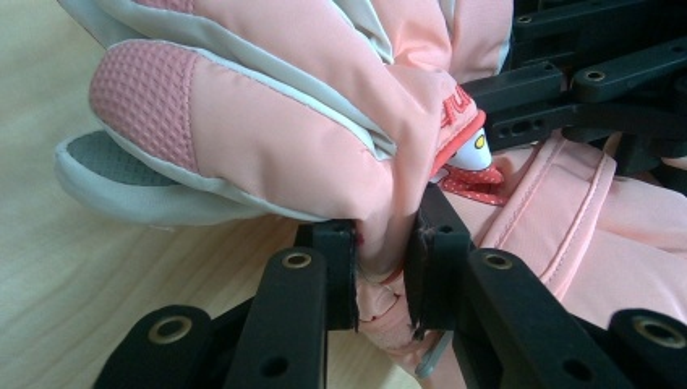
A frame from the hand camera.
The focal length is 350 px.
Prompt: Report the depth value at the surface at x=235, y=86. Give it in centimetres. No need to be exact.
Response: 7

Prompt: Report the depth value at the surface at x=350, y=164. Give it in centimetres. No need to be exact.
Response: 8

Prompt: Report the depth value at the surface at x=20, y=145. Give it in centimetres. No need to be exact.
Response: 13

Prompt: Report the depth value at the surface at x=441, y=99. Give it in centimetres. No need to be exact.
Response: 9

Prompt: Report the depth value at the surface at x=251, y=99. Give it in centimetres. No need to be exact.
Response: 7

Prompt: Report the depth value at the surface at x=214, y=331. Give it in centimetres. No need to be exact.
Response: 6

